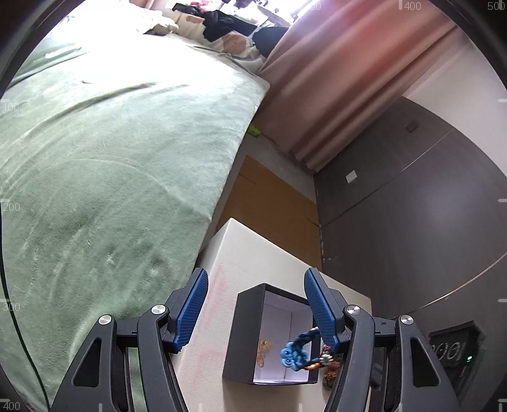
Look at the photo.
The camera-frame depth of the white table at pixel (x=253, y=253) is 30.1 centimetres.
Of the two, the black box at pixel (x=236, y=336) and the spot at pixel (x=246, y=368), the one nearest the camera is the spot at pixel (x=246, y=368).
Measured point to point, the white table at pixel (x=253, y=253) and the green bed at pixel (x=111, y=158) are 26.9 centimetres apart.
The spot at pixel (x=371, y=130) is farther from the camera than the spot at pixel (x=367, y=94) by 20.2 centimetres.
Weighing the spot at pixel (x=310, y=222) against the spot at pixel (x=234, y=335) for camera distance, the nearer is the spot at pixel (x=234, y=335).
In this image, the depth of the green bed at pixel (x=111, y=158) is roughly 22.4 centimetres.
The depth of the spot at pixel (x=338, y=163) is 148.0 centimetres.
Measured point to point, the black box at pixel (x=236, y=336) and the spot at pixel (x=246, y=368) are 4.8 centimetres apart.
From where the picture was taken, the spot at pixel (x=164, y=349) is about 6.0 centimetres away.
